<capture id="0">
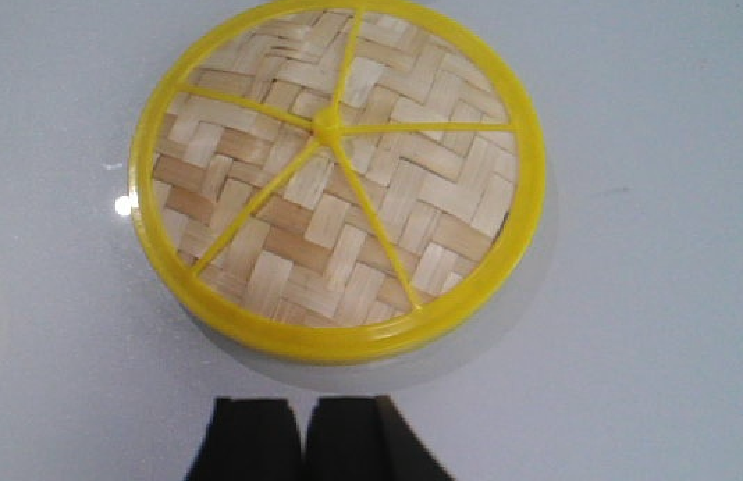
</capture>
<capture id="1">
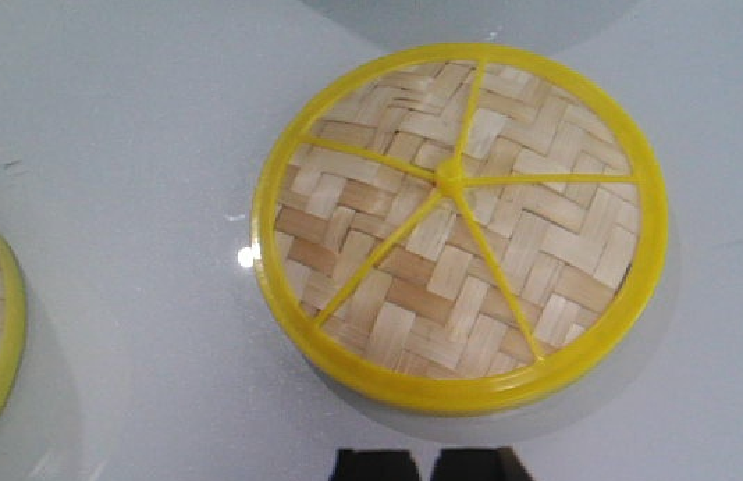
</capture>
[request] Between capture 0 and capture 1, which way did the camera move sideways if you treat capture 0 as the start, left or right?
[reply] Left
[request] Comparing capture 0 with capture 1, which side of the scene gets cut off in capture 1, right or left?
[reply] Right
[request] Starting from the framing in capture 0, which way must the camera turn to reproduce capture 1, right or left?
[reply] Left
